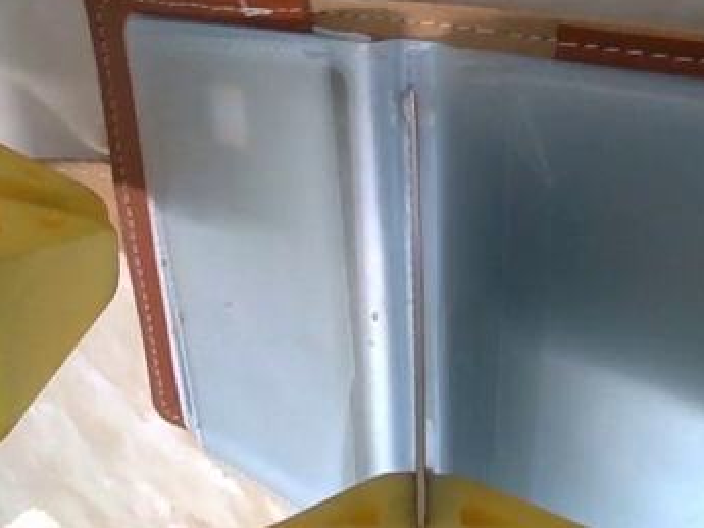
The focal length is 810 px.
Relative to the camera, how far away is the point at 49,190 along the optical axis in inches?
5.80

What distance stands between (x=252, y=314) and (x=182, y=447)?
72mm

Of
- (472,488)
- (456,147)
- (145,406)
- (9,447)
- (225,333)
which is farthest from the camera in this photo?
(9,447)

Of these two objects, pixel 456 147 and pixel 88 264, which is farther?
pixel 88 264

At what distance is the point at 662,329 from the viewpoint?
106 mm

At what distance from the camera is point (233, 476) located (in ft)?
0.661

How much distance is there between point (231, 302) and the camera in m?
0.159

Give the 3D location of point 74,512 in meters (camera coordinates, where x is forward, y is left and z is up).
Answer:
(0.271, 0.089, -0.080)

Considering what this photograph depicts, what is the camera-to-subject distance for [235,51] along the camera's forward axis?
0.133 m

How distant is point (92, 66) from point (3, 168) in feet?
0.127

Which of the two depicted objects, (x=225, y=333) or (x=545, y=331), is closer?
(x=545, y=331)

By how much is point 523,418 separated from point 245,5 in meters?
0.082

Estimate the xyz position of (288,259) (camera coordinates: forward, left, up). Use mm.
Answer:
(142, 11, 1)

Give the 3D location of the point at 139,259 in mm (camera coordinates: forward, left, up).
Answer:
(180, 46, 1)

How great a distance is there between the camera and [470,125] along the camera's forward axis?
4.50 inches

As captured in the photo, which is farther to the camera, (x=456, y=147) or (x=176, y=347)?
(x=176, y=347)

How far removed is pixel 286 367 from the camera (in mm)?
154

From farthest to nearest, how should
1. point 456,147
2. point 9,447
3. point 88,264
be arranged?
point 9,447
point 88,264
point 456,147

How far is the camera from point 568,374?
0.390 feet

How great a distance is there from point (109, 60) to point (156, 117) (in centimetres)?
1.8

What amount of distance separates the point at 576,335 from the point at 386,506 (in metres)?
0.046

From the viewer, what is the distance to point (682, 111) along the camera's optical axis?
93mm
